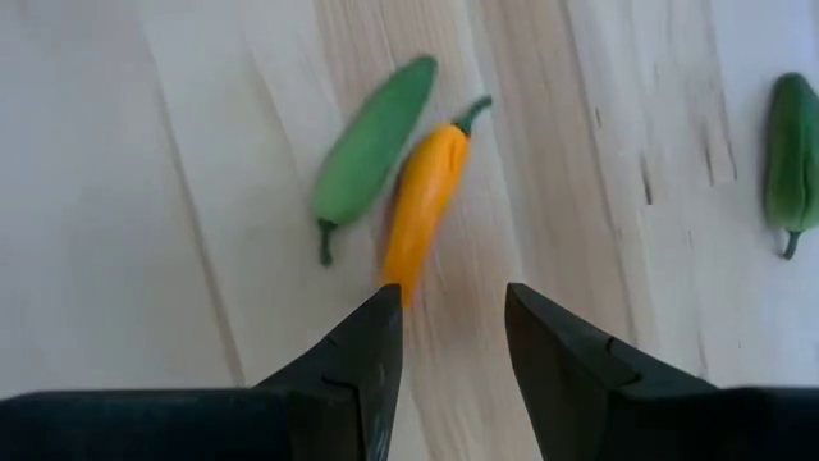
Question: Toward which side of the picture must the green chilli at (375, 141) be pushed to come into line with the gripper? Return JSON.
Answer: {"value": "right"}

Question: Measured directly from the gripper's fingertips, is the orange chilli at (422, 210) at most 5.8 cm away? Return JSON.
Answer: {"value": true}

